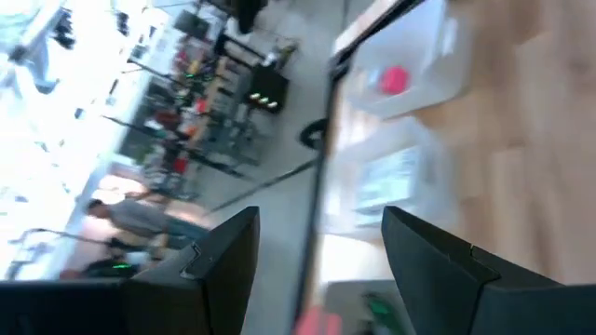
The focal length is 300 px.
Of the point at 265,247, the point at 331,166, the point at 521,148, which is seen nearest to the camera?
the point at 521,148

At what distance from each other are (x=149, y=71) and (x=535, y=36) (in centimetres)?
437.6

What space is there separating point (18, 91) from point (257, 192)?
2.788 metres

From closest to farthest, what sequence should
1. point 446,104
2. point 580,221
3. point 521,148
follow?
point 580,221 < point 521,148 < point 446,104

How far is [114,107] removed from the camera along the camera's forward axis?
3716 mm

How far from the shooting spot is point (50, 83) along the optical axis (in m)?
3.407

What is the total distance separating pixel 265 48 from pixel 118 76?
2037mm

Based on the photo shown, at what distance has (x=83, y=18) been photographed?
145.70 inches

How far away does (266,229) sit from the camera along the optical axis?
3.041 metres

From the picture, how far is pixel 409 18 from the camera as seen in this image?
1.640 feet

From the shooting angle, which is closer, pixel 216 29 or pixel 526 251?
pixel 526 251

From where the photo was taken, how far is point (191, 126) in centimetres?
378.5

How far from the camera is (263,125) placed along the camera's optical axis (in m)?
4.191

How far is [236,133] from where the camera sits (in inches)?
158.11

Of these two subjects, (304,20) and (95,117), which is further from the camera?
(304,20)

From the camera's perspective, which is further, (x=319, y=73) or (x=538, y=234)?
(x=319, y=73)

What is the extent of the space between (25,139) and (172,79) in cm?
171.6

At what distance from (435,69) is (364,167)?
206 millimetres

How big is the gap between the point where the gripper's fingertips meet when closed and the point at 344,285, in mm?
330

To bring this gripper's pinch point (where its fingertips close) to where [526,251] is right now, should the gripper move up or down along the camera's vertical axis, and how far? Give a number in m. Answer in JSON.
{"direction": "down", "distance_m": 0.063}

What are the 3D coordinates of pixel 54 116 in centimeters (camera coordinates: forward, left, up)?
(341.4, 281.5, 61.1)

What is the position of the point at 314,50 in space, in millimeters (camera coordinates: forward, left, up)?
(3727, -175, 1480)

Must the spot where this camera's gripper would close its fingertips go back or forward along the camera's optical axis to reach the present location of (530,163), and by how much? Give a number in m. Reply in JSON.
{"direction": "forward", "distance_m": 0.215}

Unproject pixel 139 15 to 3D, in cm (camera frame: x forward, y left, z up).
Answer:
(401.8, 216.7, 208.6)

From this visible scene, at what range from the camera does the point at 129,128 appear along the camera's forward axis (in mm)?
3766

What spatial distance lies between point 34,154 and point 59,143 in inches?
9.70

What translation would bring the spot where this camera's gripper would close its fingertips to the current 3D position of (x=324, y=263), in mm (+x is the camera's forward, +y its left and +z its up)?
(454, -35, -156)
